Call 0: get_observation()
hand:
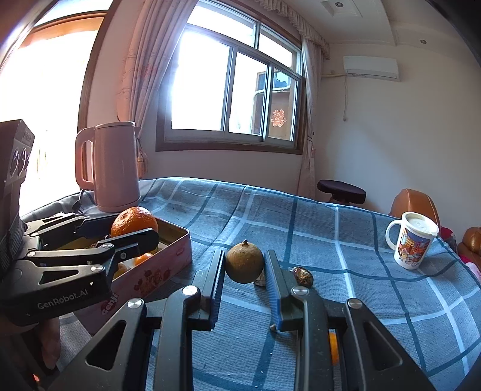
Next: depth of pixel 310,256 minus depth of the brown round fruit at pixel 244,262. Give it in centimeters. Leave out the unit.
19.5
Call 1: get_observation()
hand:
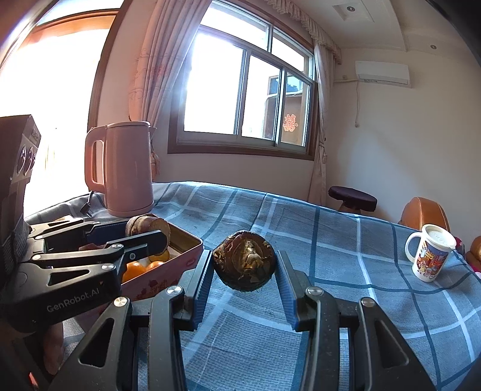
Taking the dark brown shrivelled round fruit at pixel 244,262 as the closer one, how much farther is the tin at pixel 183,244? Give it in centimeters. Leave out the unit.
17.3
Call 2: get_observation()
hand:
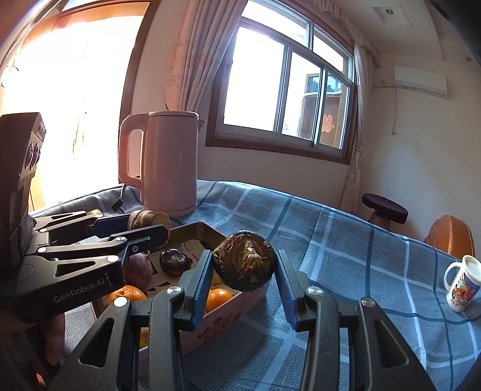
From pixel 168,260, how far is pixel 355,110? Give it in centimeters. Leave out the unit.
248.6
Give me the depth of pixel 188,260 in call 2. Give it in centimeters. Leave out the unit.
24.1
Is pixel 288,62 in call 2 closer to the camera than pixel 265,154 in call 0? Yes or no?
Yes.
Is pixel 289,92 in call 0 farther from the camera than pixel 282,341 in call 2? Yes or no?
Yes.
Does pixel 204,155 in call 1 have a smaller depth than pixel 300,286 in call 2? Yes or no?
No.
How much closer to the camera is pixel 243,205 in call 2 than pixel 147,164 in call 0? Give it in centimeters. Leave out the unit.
56.6
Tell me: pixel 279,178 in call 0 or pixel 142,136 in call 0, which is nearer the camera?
pixel 142,136 in call 0
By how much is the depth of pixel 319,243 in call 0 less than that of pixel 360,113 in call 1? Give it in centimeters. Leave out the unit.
150.8
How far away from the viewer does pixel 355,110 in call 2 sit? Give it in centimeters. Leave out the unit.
173.7
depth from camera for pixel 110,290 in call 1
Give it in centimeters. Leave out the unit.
6.8
